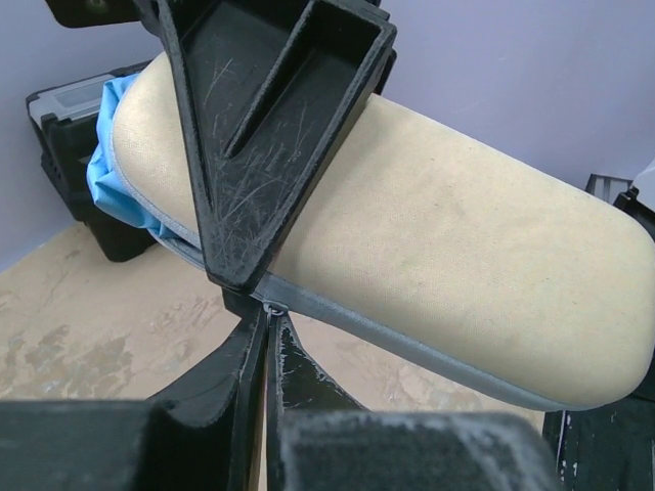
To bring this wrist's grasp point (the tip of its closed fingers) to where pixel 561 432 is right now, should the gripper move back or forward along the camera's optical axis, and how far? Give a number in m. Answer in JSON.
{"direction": "forward", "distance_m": 0.254}

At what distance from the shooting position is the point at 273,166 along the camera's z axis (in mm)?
118

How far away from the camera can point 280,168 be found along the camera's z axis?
4.65 inches

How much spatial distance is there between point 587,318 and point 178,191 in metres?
0.121

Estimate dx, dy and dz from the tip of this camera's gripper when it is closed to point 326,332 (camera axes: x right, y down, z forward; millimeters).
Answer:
(18, 73, 351)

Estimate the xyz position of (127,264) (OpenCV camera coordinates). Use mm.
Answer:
(-285, 27, 605)

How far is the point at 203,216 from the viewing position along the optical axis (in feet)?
0.376

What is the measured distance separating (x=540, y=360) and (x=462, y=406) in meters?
0.329

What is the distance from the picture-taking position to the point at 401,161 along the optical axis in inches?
5.30

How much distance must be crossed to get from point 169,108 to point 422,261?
85 millimetres

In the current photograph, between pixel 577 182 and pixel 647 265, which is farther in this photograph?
pixel 577 182

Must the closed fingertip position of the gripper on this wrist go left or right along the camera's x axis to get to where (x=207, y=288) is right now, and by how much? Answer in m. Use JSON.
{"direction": "left", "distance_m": 0.136}

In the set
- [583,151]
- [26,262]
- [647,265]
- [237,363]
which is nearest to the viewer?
[237,363]

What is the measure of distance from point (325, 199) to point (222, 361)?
0.179ft

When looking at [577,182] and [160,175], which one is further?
[577,182]

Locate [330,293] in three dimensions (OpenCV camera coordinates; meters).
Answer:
(0.000, 0.014, 0.127)

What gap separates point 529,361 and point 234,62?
0.386 feet

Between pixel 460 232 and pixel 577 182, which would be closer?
pixel 460 232

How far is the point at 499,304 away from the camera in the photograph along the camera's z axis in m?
0.126

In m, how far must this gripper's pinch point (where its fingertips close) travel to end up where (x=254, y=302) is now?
0.008

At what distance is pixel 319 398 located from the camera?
7.8cm

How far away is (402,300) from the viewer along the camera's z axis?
123 millimetres

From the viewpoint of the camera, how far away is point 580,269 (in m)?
0.133

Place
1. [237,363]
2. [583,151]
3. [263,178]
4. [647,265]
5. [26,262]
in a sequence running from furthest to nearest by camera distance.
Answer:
[583,151]
[26,262]
[647,265]
[263,178]
[237,363]

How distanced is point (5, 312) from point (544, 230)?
638 mm

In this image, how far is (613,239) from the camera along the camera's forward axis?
0.458 ft

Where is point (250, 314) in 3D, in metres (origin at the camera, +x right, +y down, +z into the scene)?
(-0.024, 0.022, 0.136)
